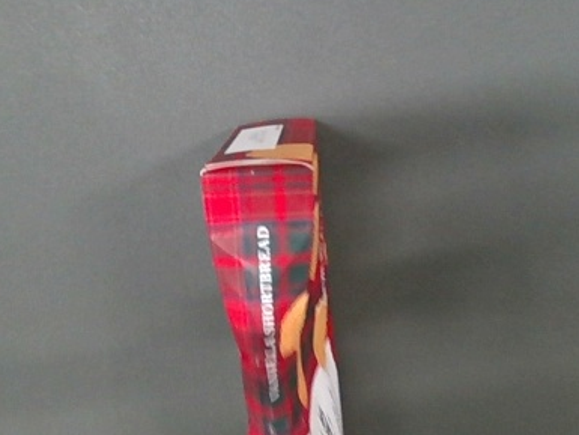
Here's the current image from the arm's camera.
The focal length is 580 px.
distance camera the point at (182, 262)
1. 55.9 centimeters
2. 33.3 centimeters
2
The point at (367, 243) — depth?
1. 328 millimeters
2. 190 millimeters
1
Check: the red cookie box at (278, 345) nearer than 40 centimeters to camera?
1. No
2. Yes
2
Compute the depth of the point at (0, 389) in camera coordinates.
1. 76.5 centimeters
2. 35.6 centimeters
2
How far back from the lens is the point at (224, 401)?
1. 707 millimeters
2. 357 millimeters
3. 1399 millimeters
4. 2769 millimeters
2
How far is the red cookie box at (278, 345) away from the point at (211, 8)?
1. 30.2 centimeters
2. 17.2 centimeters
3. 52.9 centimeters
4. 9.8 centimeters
2
